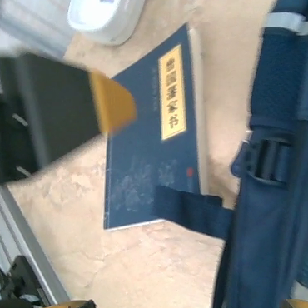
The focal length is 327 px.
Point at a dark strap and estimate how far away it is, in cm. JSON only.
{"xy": [194, 211], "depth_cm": 24.5}
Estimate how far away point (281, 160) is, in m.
0.204
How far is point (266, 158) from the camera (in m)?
0.211
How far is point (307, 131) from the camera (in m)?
0.188
